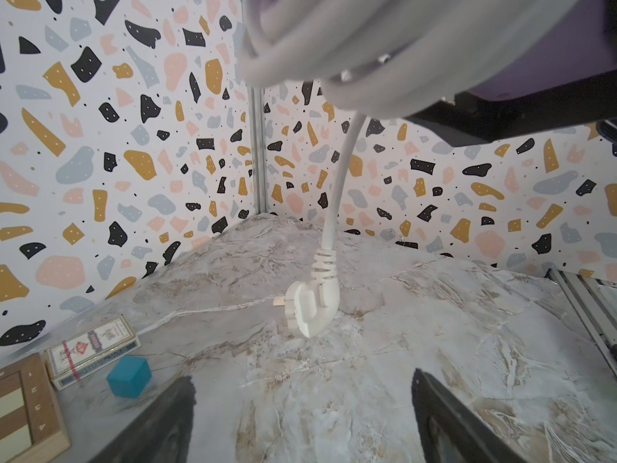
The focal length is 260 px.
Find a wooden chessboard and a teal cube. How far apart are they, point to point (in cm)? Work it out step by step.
Wooden chessboard: pixel (1, 423), depth: about 24.1 cm
Teal cube: pixel (130, 375), depth: about 28.9 cm
Gap in the image plane: about 9.1 cm
Depth gap = 28.9 - 24.1 = 4.8 cm
Distance = sqrt(gap in the image plane^2 + depth gap^2) = sqrt(9.1^2 + 4.8^2) = 10.3 cm
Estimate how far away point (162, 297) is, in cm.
44.4
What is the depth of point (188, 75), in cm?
52.3
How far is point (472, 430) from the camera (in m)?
0.066
